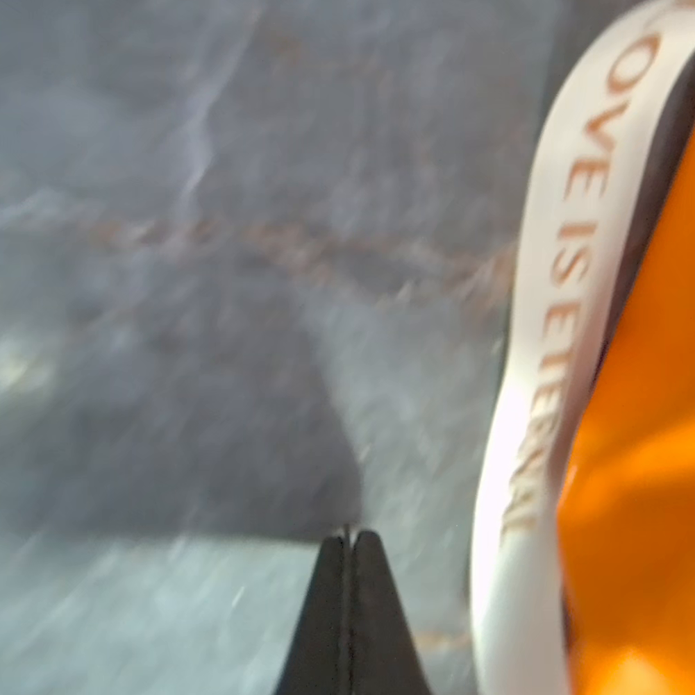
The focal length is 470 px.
Operator: Does the cream ribbon at x=607, y=107 have to shift right or left so it's in the horizontal middle of the photo?
(A) right
(B) left
Robot: B
Operator: Would a 10 millimeters forward shift leave the gripper's fingertips beyond the cream ribbon at x=607, y=107?
(A) Yes
(B) No
Robot: B
